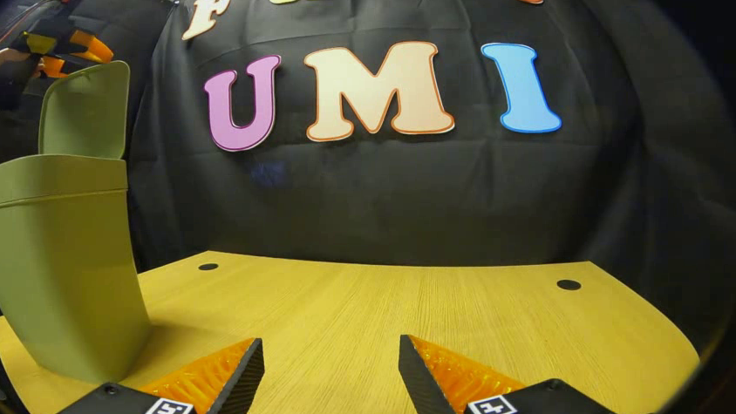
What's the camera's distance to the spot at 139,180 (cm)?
That's 77.6 cm.
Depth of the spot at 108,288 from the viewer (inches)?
7.7 in from the camera.
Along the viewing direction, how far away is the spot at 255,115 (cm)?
Depth: 70.6 cm.
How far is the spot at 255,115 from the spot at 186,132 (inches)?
About 12.6 in, straight-line.
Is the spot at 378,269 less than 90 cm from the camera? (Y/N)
Y
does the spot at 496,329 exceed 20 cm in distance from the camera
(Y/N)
Y
